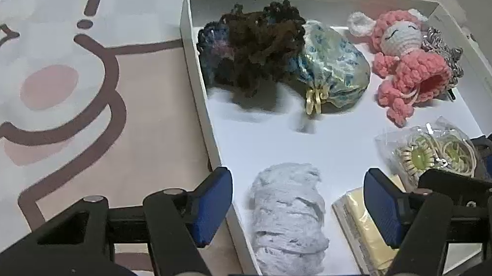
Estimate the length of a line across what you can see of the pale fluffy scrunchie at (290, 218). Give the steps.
Actual size ~ 4.6 cm
Opposite edges: (250, 223), (324, 217)
Size in pixels = sqrt((324 - 250)**2 + (223 - 217)**2) = 74 px
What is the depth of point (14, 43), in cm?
23.5
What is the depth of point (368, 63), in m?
0.353
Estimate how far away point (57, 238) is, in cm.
7.2
